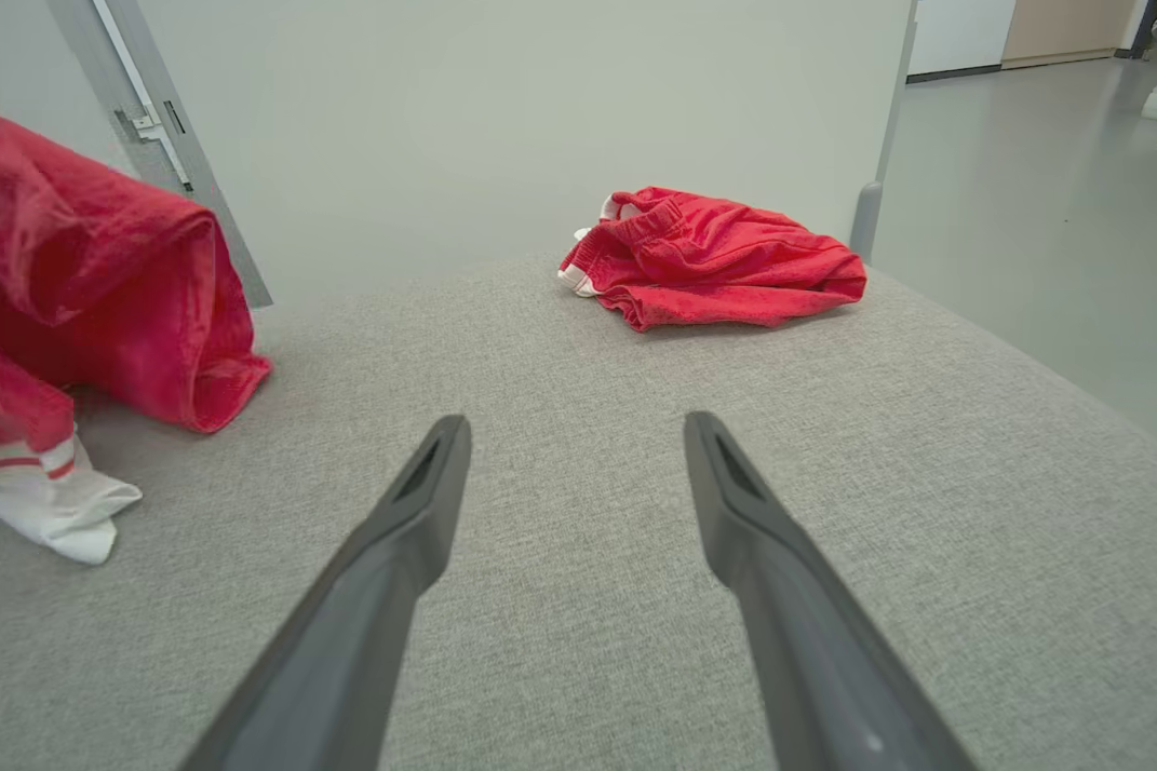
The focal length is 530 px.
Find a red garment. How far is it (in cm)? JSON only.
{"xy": [689, 257], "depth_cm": 30.4}
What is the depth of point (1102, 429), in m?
0.235
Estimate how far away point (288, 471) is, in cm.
24.9
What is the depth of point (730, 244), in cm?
31.8
